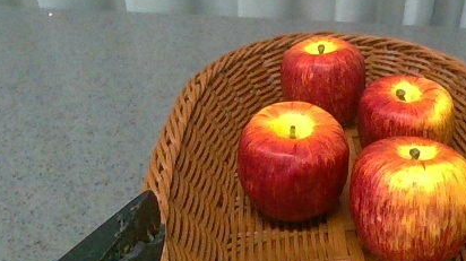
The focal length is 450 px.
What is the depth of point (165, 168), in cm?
24.8
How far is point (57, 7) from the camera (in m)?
0.672
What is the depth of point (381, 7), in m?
0.681
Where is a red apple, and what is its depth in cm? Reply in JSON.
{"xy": [399, 104], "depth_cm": 30.5}
